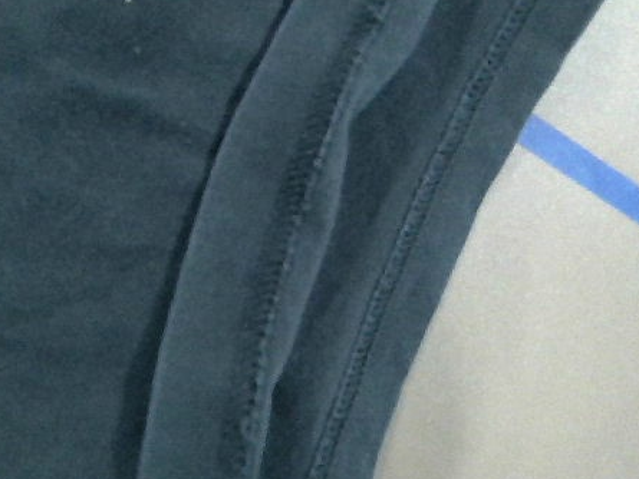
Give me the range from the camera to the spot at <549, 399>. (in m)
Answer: Looks like 0.189 metres.
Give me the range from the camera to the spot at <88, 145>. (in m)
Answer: Looks like 0.149 metres.
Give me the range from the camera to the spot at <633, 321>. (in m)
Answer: Looks like 0.200 metres.
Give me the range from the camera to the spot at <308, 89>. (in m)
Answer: Looks like 0.164 metres.
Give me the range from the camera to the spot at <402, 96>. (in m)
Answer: Looks like 0.176 metres.
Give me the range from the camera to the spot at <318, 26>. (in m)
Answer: Looks like 0.167 metres.
